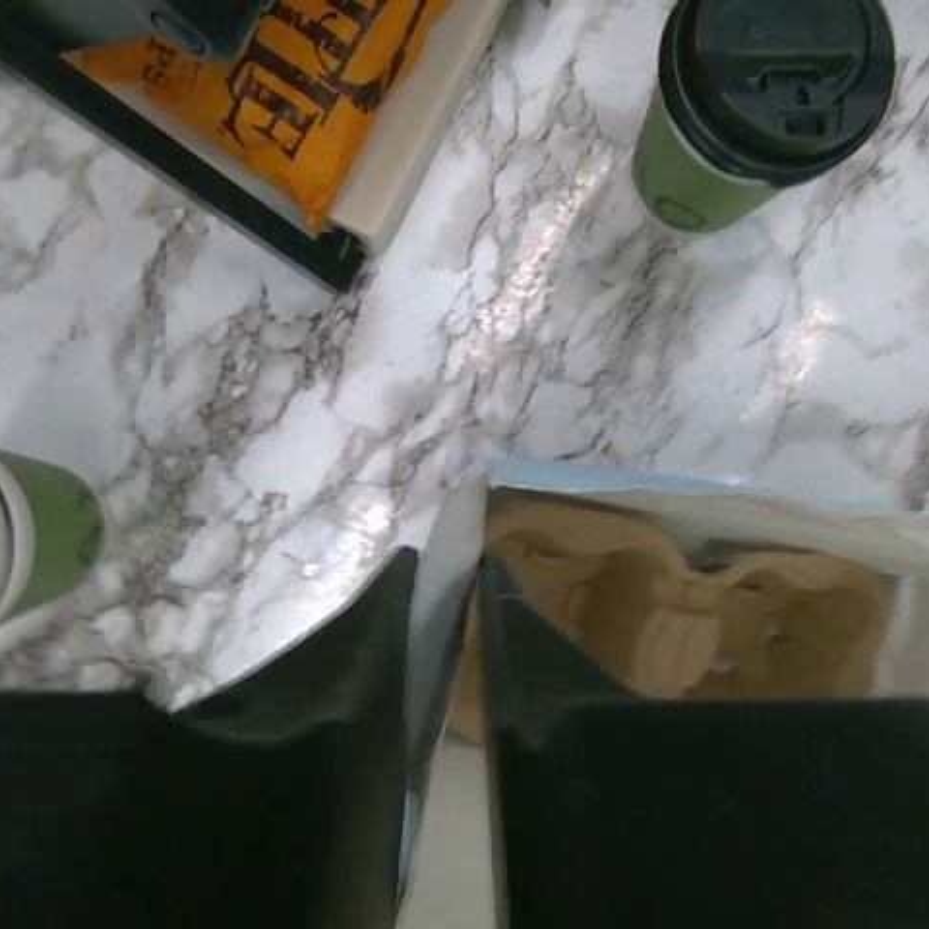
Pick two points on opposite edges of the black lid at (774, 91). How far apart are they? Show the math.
Physical size ~ 8.3 cm
Edges: (662, 91), (891, 91)
Apparent size = 891 - 662 = 229 px
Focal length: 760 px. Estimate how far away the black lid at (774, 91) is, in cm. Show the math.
Depth = focal length * physical size / apparent size = 760 * 8.3 / 229 = 27.5 cm
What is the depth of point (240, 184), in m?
0.346
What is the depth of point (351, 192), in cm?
35.6
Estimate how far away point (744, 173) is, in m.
0.287
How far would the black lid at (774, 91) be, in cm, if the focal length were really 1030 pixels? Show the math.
Depth = focal length * physical size / apparent size = 1030 * 8.3 / 229 = 37.3 cm
